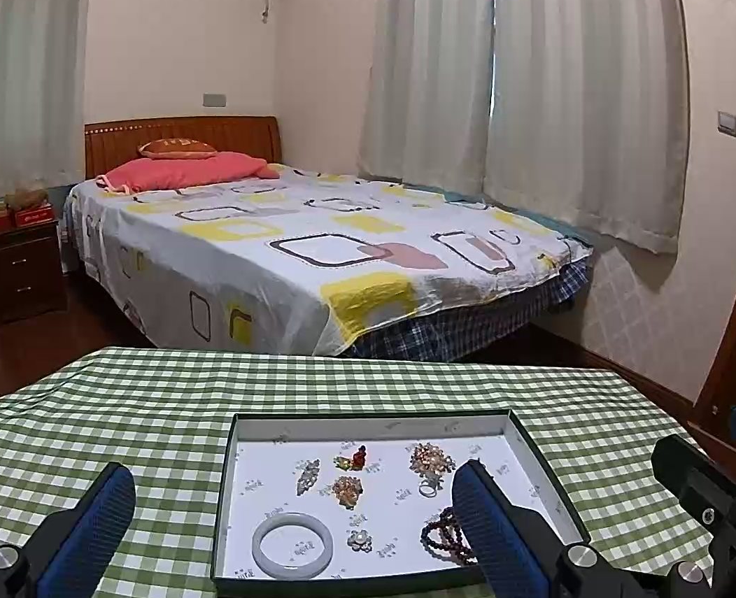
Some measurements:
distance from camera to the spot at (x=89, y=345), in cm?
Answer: 156.7 centimetres.
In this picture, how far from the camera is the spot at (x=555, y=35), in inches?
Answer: 58.5 inches.
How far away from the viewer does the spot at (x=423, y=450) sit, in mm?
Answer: 461 millimetres.
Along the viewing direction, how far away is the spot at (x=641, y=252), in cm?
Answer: 155.8 centimetres.
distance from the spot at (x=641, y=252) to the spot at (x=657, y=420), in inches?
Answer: 49.9 inches.
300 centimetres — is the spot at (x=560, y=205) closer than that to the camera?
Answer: Yes.
